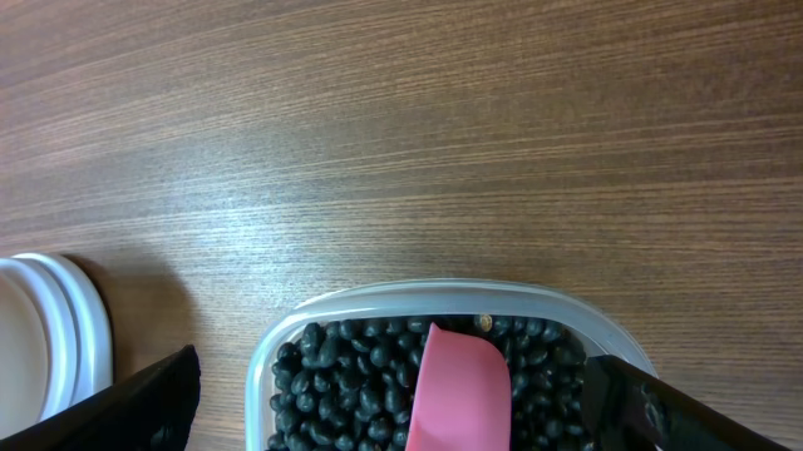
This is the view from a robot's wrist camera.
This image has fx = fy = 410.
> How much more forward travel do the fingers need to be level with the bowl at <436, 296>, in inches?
Approx. 2.3 in.
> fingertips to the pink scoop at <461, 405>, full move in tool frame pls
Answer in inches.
It's 0.9 in right, 1.8 in down and 1.2 in forward in the gripper's frame.
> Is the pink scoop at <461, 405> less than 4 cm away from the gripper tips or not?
No
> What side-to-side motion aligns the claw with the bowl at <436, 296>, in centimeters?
It's 1.4 cm right.
